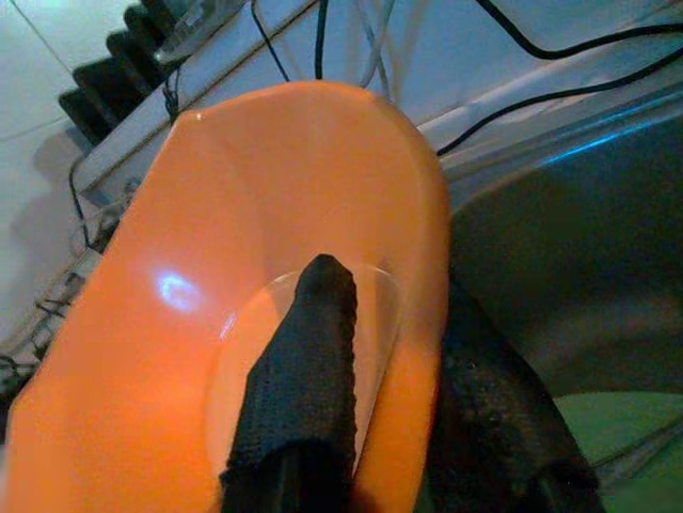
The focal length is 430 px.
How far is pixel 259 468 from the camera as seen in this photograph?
5.4 cm

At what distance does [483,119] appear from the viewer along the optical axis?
1.438ft

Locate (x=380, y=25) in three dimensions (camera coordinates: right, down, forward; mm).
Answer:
(39, -218, 412)

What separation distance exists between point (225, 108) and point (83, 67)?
25.31 inches

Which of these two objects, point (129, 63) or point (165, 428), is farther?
point (129, 63)

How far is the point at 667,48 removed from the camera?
0.35 m

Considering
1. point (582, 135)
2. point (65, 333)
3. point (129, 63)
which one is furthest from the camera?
point (129, 63)

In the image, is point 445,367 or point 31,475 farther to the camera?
point 31,475

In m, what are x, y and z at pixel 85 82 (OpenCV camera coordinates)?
(-0.402, -0.265, 0.673)

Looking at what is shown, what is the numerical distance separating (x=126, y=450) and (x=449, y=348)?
0.576ft

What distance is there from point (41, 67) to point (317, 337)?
0.97 meters

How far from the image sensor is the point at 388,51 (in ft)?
1.42

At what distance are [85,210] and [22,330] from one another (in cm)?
22.8

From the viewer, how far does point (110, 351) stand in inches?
8.06

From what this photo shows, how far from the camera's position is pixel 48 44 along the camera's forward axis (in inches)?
31.46

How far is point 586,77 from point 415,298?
1.342ft

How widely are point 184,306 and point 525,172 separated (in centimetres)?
29.5

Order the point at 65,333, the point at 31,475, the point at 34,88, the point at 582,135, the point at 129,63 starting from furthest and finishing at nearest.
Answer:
1. the point at 34,88
2. the point at 129,63
3. the point at 582,135
4. the point at 65,333
5. the point at 31,475

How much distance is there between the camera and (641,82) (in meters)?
0.35

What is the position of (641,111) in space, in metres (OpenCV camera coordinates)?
(0.228, -0.105, 0.321)

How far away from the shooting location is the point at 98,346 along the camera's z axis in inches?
8.01

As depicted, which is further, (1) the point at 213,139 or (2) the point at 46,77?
(2) the point at 46,77

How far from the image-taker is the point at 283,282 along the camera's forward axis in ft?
0.65
